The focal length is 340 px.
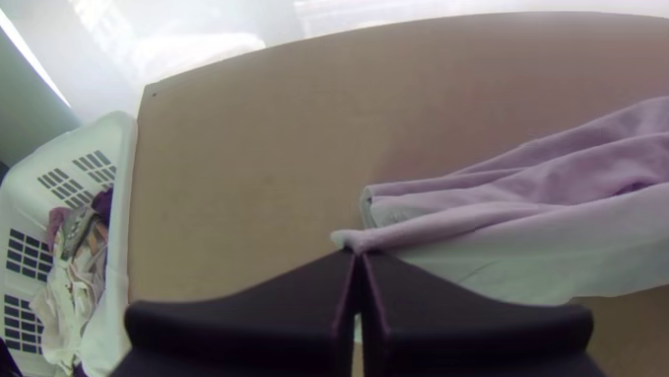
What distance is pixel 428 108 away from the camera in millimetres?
336

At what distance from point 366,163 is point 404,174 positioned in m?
0.04

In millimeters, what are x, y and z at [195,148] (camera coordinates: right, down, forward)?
(-157, -43, 359)

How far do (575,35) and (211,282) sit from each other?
0.55m

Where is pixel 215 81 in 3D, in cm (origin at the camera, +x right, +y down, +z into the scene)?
(-15.5, -13.4, 40.2)

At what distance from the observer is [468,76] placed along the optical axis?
13.65 inches

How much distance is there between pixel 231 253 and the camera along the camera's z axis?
0.988 feet

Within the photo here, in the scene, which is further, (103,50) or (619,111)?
(103,50)

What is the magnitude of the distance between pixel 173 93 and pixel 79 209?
299mm

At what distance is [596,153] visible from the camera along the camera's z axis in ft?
0.83

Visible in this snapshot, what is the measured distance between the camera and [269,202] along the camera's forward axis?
1.041 feet

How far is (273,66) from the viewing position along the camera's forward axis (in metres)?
0.40

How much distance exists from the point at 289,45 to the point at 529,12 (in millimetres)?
349

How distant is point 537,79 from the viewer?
0.33 m

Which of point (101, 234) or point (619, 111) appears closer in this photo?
point (619, 111)

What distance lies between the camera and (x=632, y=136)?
26.9 cm

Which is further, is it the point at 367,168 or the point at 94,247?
the point at 94,247
